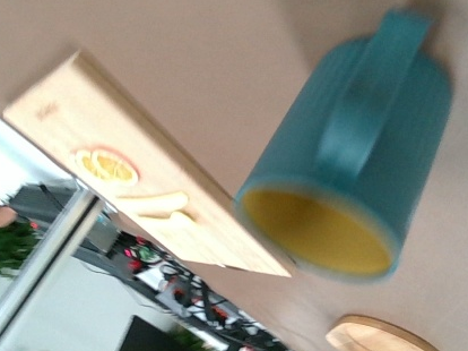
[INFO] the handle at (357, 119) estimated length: 7.8 centimeters.
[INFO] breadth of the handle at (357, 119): 2.0 centimeters.
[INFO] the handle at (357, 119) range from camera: 17.5 centimeters.
